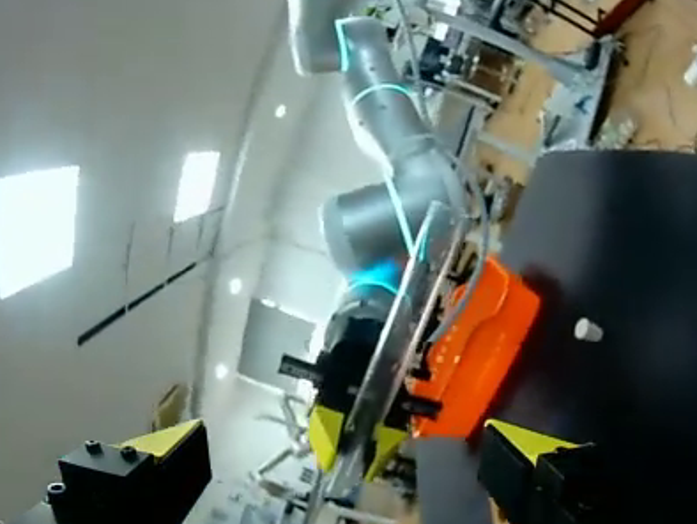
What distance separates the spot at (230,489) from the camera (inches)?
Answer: 168.2 in.
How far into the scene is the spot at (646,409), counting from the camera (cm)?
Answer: 22.0 cm.
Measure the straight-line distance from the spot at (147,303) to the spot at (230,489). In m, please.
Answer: 3.075 m.
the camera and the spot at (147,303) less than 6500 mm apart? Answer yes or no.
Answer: Yes.
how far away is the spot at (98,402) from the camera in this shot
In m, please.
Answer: 2.345 m.
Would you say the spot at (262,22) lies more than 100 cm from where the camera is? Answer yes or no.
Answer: Yes.
